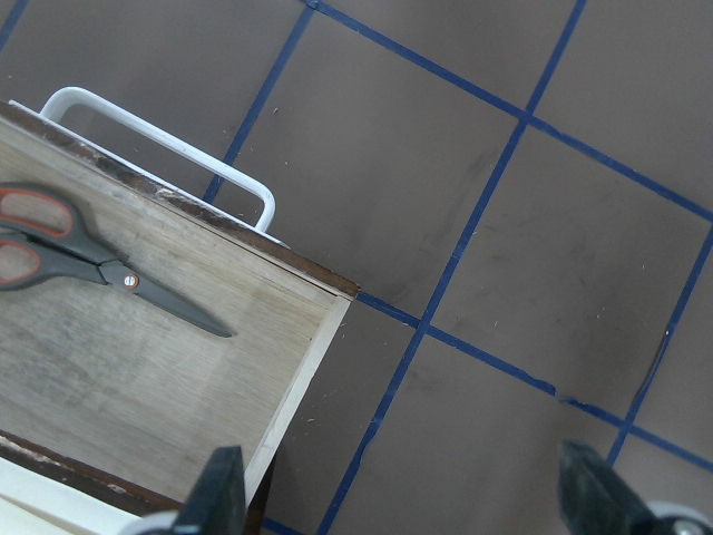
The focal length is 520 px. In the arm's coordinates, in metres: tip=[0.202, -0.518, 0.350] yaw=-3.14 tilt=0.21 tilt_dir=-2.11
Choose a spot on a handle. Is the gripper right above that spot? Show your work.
Handle: at (68, 97)
Where the gripper would land: (337, 354)
Offset right in the image ≈ -0.186 m
Offset up in the image ≈ 0.189 m
Image right, in the arm's axes = (cos(yaw), sin(yaw)) = (cos(-3.14), sin(-3.14)) = (-1.000, -0.002)
Image up, in the arm's axes = (-sin(yaw), cos(yaw)) = (0.002, -1.000)
Move = offset right × image right + offset up × image up = -0.186 × (-1.000, -0.002) + 0.189 × (0.002, -1.000) = (0.186, -0.189) m
Goal = tip + move = (0.202, -0.518) + (0.186, -0.189) = (0.388, -0.707) m
Distance to move = √(0.186² + (-0.189)²) = 0.265 m
Lined up (within 0.02 m)? 0.265 ≥ 0.02, so no
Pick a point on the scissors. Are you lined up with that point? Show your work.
Scissors: at (50, 245)
Where the gripper would land: (337, 354)
Offset right in the image ≈ -0.210 m
Offset up in the image ≈ 0.093 m
Image right, in the arm's axes = (cos(yaw), sin(yaw)) = (cos(-3.14), sin(-3.14)) = (-1.000, -0.002)
Image up, in the arm's axes = (-sin(yaw), cos(yaw)) = (0.002, -1.000)
Move = offset right × image right + offset up × image up = -0.210 × (-1.000, -0.002) + 0.093 × (0.002, -1.000) = (0.210, -0.093) m
Goal = tip + move = (0.202, -0.518) + (0.210, -0.093) = (0.412, -0.611) m
Distance to move = √(0.210² + (-0.093)²) = 0.230 m
Lined up (within 0.02 m)? 0.230 ≥ 0.02, so no
